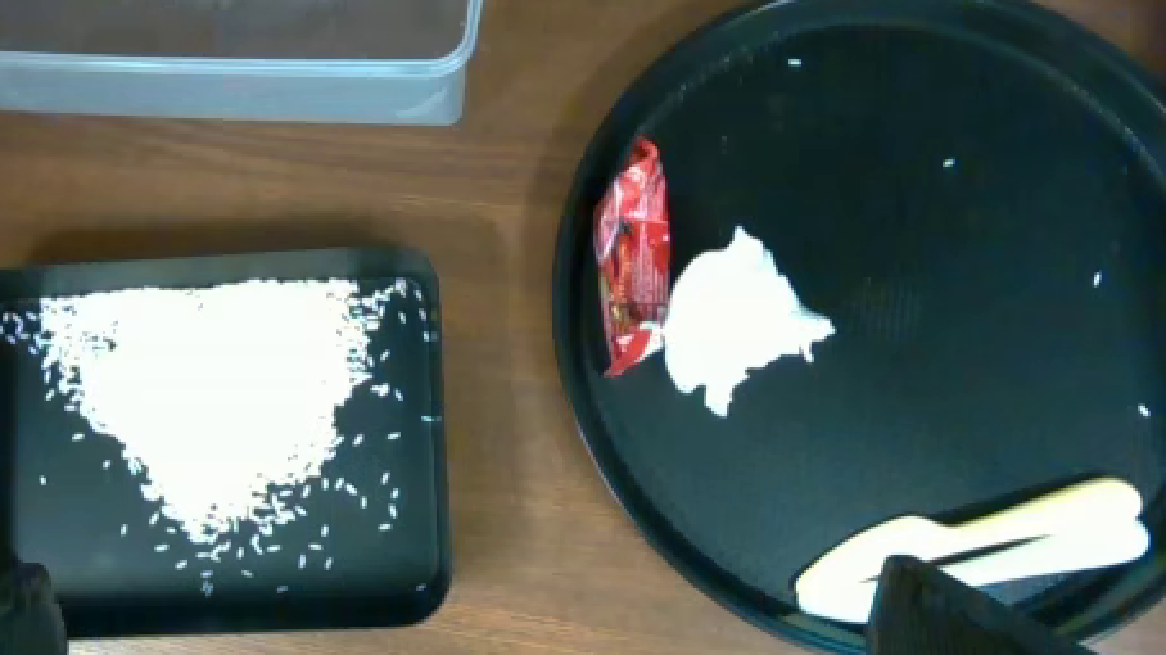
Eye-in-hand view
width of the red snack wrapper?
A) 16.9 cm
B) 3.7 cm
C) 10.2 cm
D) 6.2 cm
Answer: B
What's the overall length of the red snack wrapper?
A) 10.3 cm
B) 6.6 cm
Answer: A
